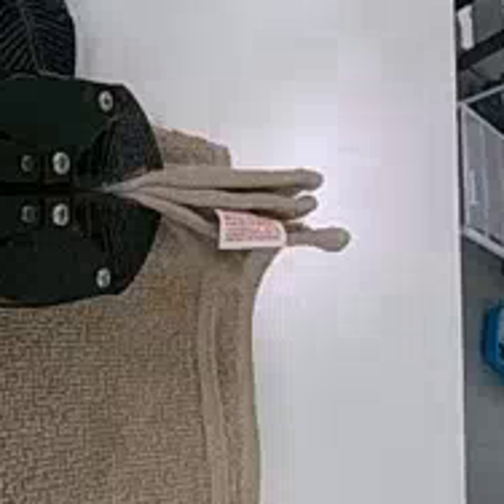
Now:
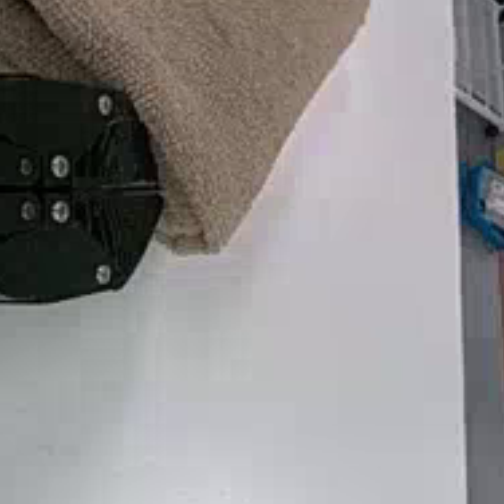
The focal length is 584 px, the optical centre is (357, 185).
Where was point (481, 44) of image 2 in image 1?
[498, 185]
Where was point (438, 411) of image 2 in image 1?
out of view
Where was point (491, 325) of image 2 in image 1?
out of view
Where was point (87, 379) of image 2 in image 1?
out of view
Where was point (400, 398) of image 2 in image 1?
out of view
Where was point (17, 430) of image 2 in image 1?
out of view
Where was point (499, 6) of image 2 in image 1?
out of view
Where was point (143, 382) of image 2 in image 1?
out of view
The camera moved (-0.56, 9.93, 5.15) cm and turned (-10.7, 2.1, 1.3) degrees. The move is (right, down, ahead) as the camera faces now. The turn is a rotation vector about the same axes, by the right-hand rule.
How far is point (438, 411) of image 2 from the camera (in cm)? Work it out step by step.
In image 1: out of view, so can't triangulate
Estimated depth ≈ 33.4 cm
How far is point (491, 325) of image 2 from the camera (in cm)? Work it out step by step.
In image 1: out of view, so can't triangulate
Estimated depth ≈ 199.6 cm
